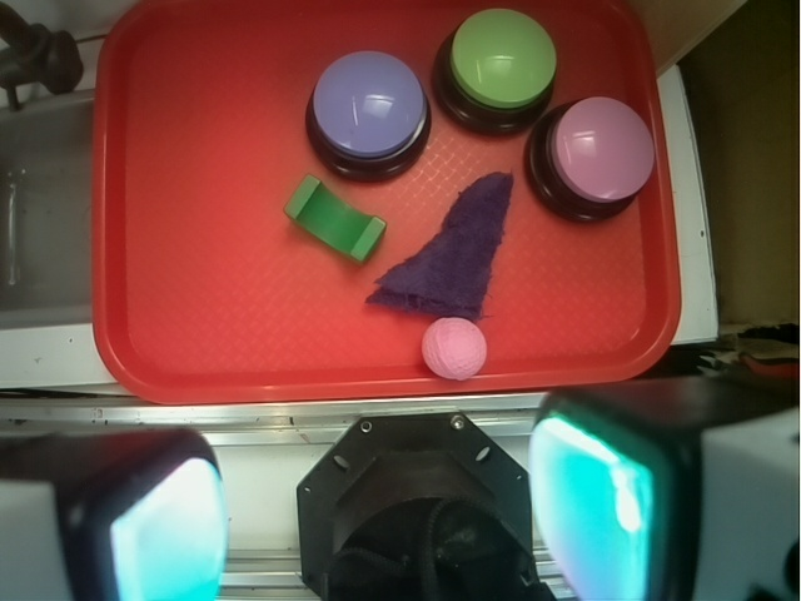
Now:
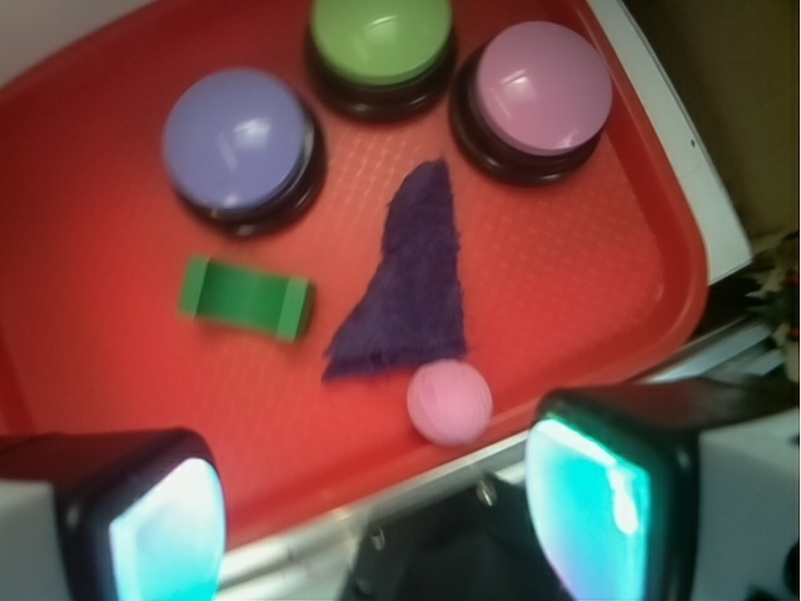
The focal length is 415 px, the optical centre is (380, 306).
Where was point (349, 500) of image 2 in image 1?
[352, 397]
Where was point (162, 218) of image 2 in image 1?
[287, 141]
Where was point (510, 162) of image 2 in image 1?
[559, 194]
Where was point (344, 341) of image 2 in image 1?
[391, 279]
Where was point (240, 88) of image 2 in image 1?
[388, 69]
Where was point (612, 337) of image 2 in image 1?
[588, 351]
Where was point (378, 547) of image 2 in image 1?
[364, 435]
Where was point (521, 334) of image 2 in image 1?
[521, 323]
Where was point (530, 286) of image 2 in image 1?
[541, 291]
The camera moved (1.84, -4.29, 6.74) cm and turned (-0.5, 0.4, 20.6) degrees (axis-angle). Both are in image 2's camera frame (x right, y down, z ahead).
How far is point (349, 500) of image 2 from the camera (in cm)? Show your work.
Match in image 1: (352, 397)
Lens distortion: small
Without the rotation = (352, 397) rotated by (0.5, -0.4, -20.6) degrees = (382, 398)
Parallax in y = 398 - 500 = -102 px
Pixels from centre = 398 - 306 = 92 px
Depth = (focal length · move down - pixels from centre · move ahead) / parallax = (415 · (-4.29) - 92 · 6.74) / (-102) = (-1780.35 - 620.08) / (-102) = -2400.43 / (-102) = 23.5 cm
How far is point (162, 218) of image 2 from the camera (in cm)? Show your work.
Match in image 1: (287, 141)
Lens distortion: small
Without the rotation = (287, 141) rotated by (0.5, -0.4, -20.6) degrees = (231, 181)
Parallax in x = 231 - 162 = 69 px
Pixels from centre = 231 - 380 = -149 px
Depth = (focal length · move right - pixels from centre · move ahead) / parallax = (415 · 1.84 - (-149) · 6.74) / 69 = (763.6 - (-1004.26)) / 69 = 1767.86 / 69 = 25.6 cm
